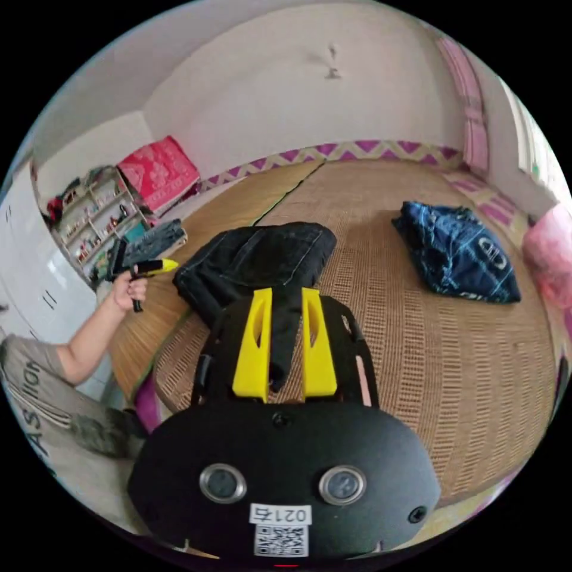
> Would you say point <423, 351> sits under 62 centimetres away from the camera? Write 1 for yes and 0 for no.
1
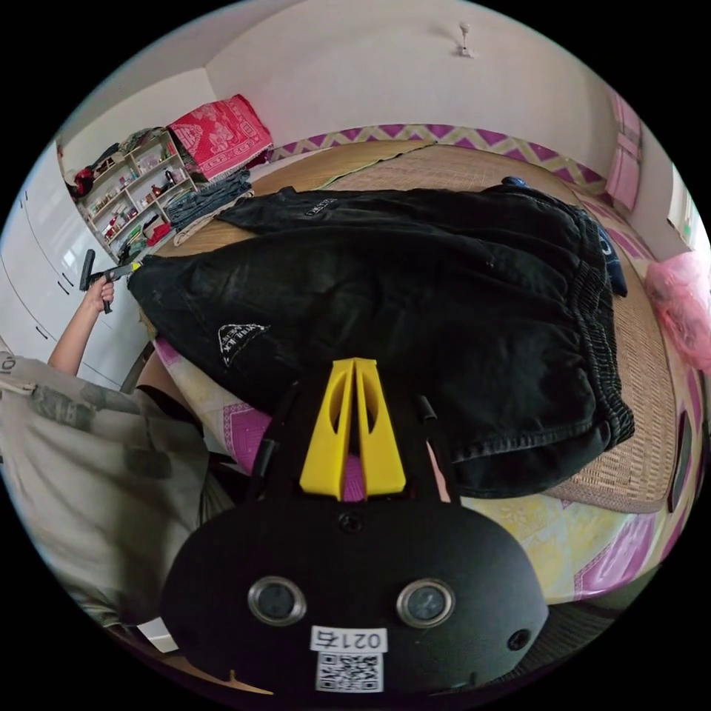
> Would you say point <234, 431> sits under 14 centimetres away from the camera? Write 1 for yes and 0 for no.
0
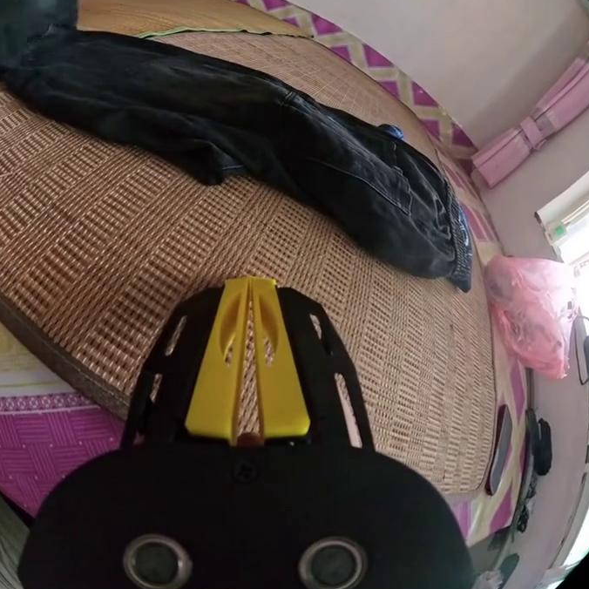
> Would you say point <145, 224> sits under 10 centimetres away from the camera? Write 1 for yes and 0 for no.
0
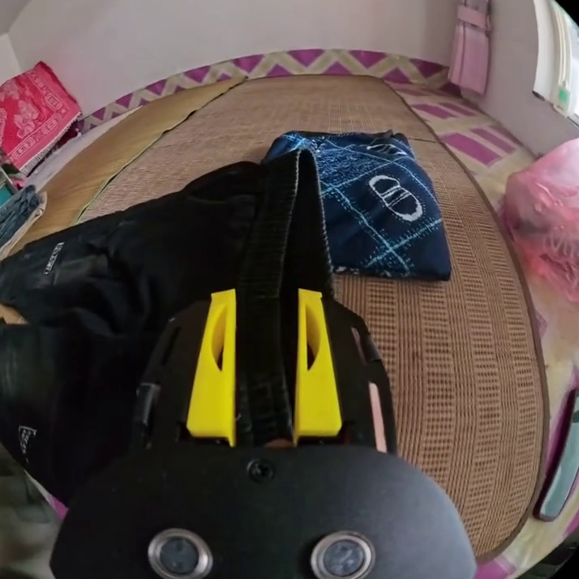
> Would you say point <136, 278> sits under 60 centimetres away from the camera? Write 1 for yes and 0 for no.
1
